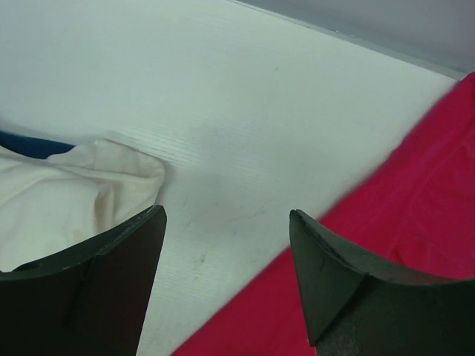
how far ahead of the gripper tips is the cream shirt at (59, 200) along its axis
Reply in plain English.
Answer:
2.1 inches more.
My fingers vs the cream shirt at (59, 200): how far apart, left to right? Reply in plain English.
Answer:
5.5 inches left, approximately.
